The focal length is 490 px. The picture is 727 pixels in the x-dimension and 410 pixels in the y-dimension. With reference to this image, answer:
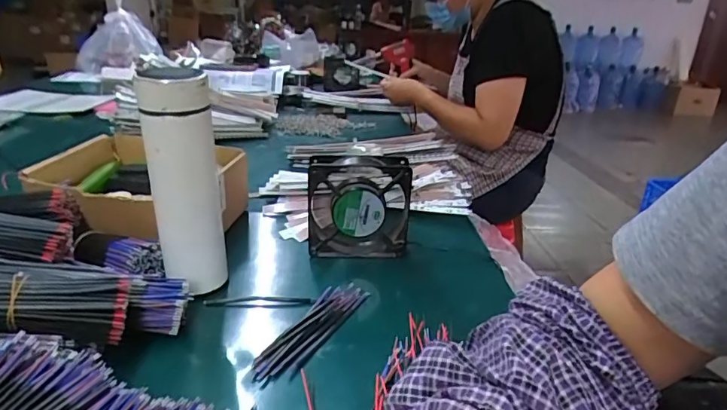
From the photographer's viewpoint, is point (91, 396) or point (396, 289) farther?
point (396, 289)

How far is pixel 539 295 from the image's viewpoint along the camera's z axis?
36.4cm

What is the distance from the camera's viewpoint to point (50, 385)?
33.5 cm

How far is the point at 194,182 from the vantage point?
488mm

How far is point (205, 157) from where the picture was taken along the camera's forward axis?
18.93 inches

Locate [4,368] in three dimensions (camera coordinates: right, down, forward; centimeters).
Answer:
(-25.3, 11.5, 34.5)

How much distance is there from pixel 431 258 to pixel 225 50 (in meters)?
1.28

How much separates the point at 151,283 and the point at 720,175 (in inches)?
17.45

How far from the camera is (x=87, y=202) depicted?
552mm

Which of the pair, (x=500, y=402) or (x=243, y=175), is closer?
(x=500, y=402)

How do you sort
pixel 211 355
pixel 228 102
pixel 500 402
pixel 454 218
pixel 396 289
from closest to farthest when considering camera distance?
1. pixel 500 402
2. pixel 211 355
3. pixel 396 289
4. pixel 454 218
5. pixel 228 102

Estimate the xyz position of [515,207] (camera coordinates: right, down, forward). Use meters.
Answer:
(0.387, 0.007, 1.249)

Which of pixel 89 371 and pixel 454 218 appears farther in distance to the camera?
pixel 454 218

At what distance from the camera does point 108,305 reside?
0.39 metres

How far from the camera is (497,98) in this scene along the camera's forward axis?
1095 mm

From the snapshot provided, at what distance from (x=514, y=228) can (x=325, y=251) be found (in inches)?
32.30

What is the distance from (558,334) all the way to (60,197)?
0.51m

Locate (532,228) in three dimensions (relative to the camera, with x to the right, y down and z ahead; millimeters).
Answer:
(755, 106, 2188)

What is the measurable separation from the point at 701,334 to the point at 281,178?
56.1 centimetres

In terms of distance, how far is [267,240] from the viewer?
0.62 metres

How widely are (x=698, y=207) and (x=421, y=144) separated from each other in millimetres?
653

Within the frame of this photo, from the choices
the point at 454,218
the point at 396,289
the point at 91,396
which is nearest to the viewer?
the point at 91,396

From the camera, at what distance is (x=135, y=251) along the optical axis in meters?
0.50
